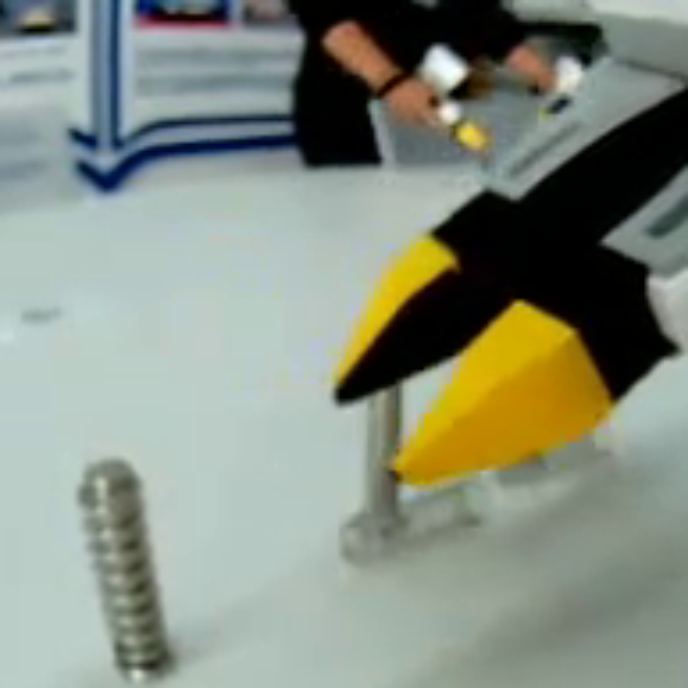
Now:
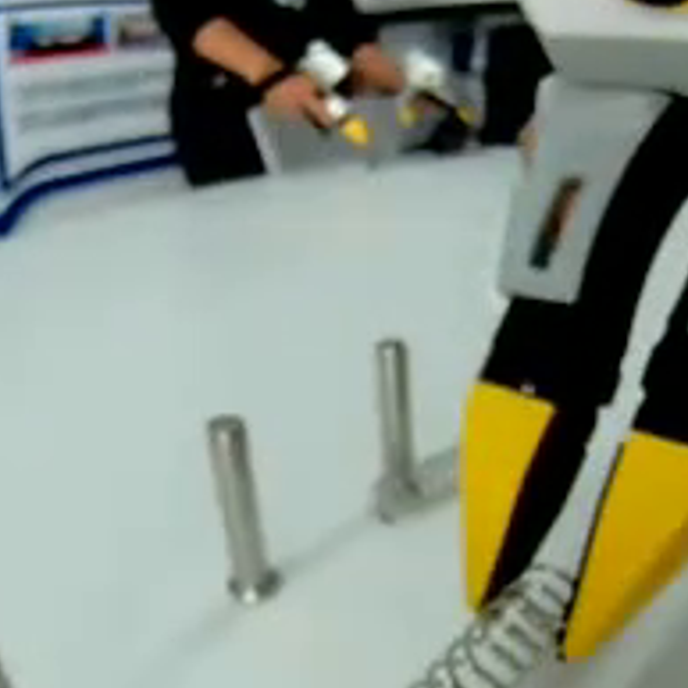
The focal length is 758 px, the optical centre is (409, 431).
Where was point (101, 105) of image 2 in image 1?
[221, 78]
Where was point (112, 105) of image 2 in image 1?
[232, 79]
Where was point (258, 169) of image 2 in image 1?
[373, 159]
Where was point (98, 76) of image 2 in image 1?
[220, 49]
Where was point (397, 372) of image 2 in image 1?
hidden
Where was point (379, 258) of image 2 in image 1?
hidden
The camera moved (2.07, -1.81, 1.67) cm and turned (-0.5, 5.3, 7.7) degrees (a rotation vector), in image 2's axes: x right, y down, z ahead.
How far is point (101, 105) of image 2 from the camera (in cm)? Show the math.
Same point in image 1: (221, 78)
Lens distortion: too large to triangulate
Depth ≈ 215.4 cm
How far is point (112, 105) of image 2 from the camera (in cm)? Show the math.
Same point in image 1: (232, 79)
Lens distortion: too large to triangulate
Depth ≈ 219.1 cm
